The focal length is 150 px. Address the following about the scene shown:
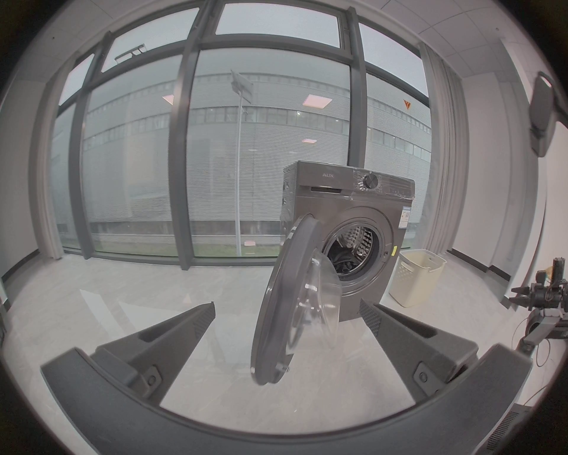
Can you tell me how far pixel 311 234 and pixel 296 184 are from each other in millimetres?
277

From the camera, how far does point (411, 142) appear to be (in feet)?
4.014

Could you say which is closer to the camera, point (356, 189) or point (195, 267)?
point (356, 189)

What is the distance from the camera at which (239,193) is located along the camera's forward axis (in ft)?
3.992

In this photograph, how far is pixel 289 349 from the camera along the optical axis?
0.865ft

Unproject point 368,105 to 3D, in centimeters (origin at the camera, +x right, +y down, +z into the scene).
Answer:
(78.2, -109.9, 106.0)

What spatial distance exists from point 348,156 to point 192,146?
133.8cm

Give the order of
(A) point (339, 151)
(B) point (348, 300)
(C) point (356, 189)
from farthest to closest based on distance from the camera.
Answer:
1. (A) point (339, 151)
2. (B) point (348, 300)
3. (C) point (356, 189)

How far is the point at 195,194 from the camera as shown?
1160 mm

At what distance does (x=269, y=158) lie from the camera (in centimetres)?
116.9

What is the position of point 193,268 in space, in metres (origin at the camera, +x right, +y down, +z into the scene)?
(-0.796, 0.371, 1.221)

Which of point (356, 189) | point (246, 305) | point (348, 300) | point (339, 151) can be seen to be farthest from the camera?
point (339, 151)

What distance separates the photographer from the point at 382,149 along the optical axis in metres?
1.217

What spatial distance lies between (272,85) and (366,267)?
1.477 metres

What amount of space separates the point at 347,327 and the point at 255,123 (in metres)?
1.549

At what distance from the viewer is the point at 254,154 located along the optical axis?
1.141m

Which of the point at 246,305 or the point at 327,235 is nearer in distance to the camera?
the point at 327,235

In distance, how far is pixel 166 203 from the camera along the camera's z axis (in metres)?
1.115

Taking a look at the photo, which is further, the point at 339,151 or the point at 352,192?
the point at 339,151

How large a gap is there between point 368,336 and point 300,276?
0.819 m

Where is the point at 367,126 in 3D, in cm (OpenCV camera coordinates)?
(76.4, -90.5, 112.2)

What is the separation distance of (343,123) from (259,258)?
4.748 ft

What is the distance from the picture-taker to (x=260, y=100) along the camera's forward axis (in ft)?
3.312
